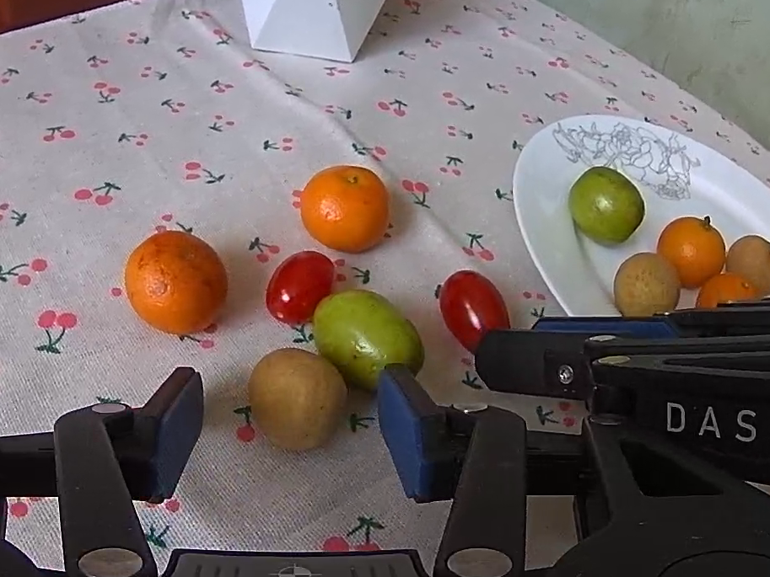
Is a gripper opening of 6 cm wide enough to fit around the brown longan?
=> Yes
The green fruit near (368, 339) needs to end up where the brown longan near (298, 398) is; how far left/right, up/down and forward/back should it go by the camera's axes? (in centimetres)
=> 2.0 to the left, then 1.3 down, then 1.6 back
